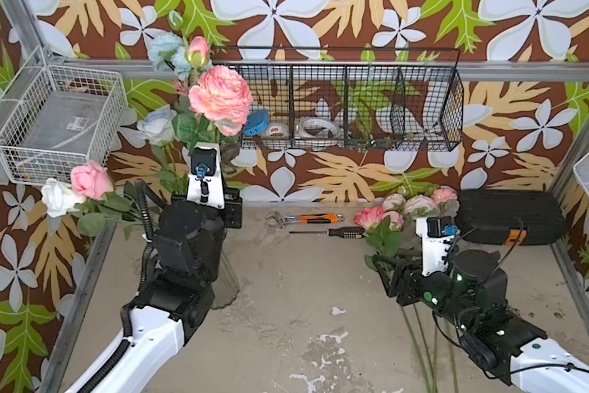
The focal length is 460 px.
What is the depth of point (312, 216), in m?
1.20
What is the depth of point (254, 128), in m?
0.96
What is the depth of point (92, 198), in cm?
66.8
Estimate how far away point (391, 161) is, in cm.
116.5
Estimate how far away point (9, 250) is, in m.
0.85
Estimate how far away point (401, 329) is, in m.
1.00
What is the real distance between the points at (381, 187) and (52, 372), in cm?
89.8
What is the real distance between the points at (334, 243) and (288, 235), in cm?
11.9
